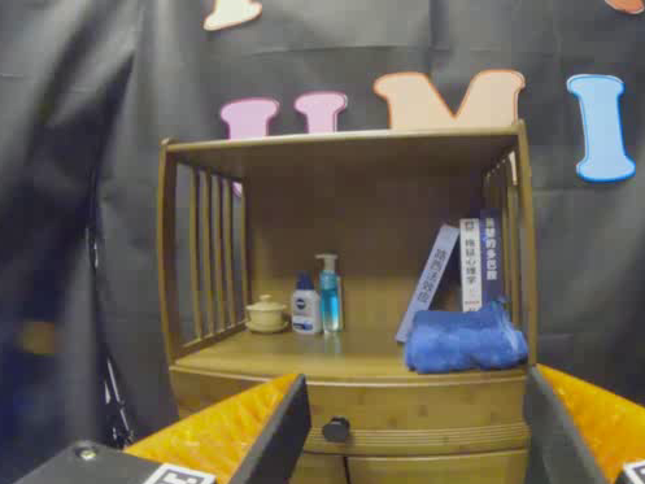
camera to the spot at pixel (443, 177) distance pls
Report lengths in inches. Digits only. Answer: 35.4
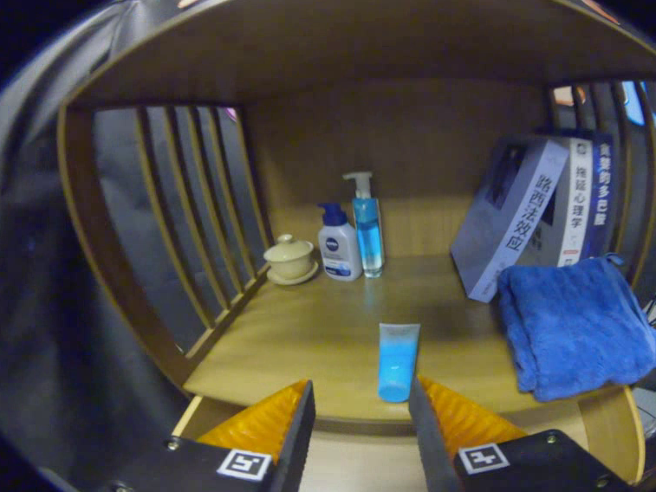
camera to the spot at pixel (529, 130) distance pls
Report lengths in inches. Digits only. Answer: 14.1
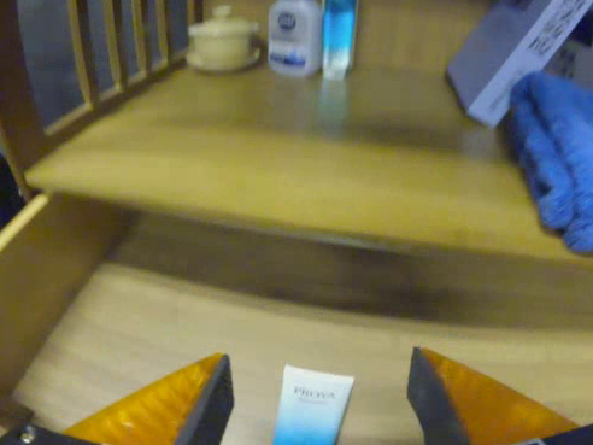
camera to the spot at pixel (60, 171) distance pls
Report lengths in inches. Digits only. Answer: 10.1
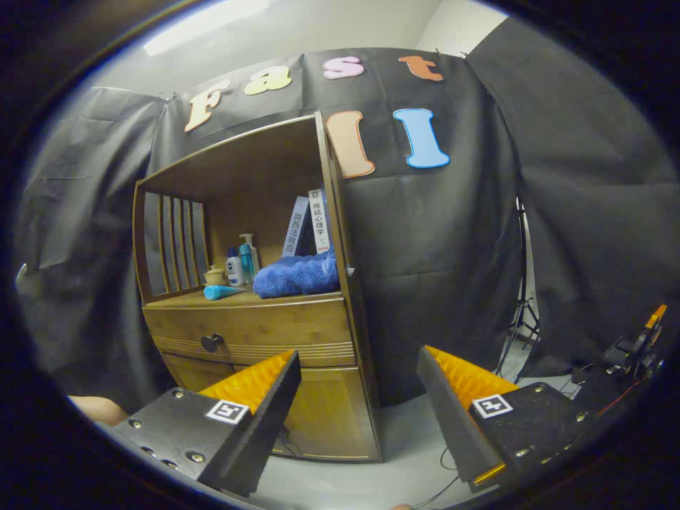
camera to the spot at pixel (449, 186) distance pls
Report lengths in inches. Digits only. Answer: 27.6
